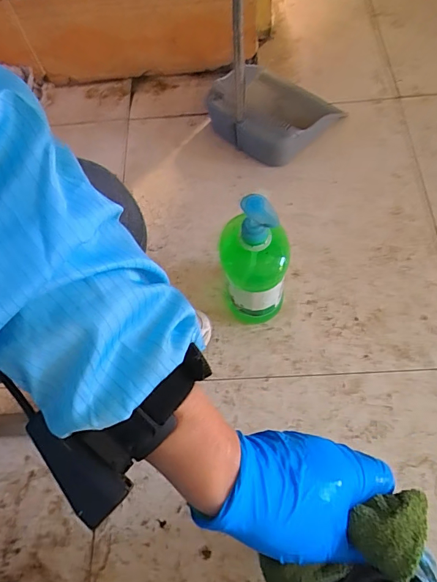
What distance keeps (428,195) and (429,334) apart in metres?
0.32

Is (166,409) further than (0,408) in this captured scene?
No

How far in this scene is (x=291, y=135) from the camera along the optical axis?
83.8cm

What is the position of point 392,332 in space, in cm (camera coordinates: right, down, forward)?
(30.1, 7.2, 71.8)

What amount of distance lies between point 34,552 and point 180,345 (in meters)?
0.58

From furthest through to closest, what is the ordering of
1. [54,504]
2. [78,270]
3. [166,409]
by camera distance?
[54,504] → [166,409] → [78,270]

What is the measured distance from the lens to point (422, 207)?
2.793 ft

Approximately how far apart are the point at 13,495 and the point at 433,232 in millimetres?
879

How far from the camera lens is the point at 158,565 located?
590 millimetres

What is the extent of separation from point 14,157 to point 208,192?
71.4cm

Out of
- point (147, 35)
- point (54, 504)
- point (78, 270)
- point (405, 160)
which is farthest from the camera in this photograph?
point (147, 35)

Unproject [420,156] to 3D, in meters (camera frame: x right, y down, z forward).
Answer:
(0.442, -0.295, 0.908)

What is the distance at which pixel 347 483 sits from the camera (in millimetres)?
257

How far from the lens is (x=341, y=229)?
0.82 meters

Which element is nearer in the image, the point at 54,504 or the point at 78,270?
the point at 78,270

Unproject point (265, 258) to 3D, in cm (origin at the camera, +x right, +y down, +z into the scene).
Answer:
(6.6, -4.5, 58.4)

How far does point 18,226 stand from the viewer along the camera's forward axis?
17.7 cm

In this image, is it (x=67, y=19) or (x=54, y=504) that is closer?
(x=54, y=504)

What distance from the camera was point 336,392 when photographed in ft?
2.23

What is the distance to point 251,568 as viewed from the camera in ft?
1.91

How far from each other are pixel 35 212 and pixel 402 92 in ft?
3.57

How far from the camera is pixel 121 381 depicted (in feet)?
0.66

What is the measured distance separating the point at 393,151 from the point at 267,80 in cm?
37.6
